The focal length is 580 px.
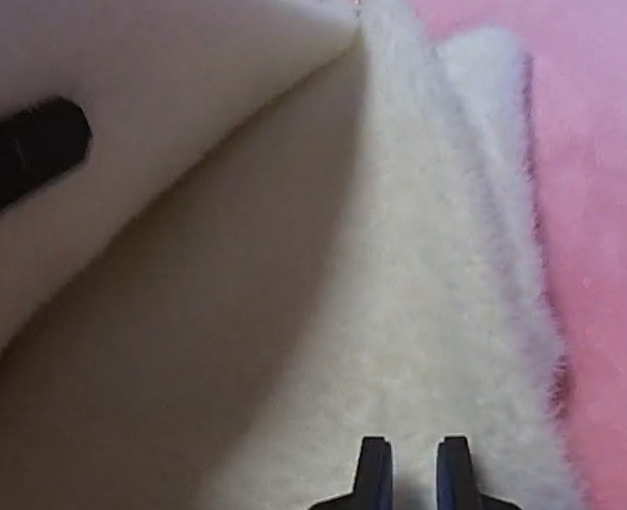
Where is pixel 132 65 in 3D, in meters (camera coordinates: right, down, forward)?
(-0.048, -0.049, 0.138)

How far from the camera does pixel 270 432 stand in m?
0.150

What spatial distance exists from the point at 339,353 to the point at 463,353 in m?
0.035

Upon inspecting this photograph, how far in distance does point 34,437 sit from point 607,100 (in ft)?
0.825

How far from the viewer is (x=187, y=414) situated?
0.526 ft

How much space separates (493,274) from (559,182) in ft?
0.212

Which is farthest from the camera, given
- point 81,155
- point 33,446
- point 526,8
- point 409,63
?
point 526,8

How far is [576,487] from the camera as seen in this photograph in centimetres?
11.2

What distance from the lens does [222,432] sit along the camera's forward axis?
155 millimetres

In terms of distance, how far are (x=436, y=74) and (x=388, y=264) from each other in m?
0.089

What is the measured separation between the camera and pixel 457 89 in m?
0.211

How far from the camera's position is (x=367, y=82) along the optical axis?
0.207 metres

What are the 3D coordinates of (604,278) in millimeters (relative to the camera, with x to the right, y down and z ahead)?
(87, 6, 157)

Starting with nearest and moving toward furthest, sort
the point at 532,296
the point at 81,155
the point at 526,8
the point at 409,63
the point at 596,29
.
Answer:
the point at 81,155
the point at 532,296
the point at 409,63
the point at 596,29
the point at 526,8

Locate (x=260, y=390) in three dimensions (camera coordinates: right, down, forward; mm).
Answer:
(-15, 38, 157)

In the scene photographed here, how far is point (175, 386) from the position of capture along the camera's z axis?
16.6 cm

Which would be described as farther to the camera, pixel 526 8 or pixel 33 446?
pixel 526 8

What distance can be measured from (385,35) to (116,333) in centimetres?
15.3

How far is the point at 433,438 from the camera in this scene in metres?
0.130

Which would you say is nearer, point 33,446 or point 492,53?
point 33,446

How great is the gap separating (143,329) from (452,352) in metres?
0.098

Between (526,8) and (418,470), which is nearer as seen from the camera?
(418,470)

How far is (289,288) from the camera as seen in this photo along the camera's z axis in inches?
6.70
